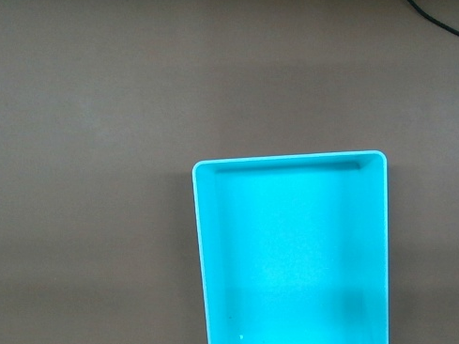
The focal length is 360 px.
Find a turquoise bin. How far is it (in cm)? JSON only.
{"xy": [291, 226], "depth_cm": 55.9}
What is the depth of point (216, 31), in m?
0.523
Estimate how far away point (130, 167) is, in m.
0.551
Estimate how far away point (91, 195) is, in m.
0.557
